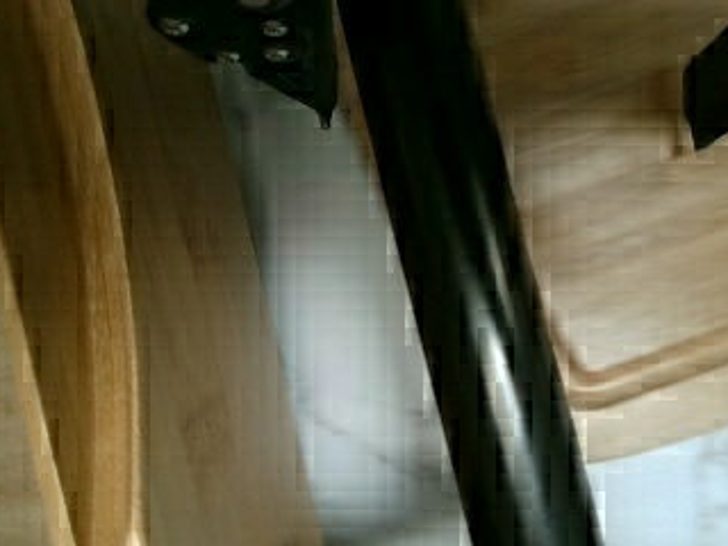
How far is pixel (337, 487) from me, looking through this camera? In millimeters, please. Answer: 210mm.
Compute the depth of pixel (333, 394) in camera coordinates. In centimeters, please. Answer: 21.0cm.
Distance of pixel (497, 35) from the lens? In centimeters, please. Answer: 18.7cm.
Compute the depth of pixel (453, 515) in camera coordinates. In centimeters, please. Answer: 20.7cm.
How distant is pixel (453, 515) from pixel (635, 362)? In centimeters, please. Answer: 6.9cm.
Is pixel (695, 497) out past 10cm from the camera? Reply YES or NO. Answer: YES.
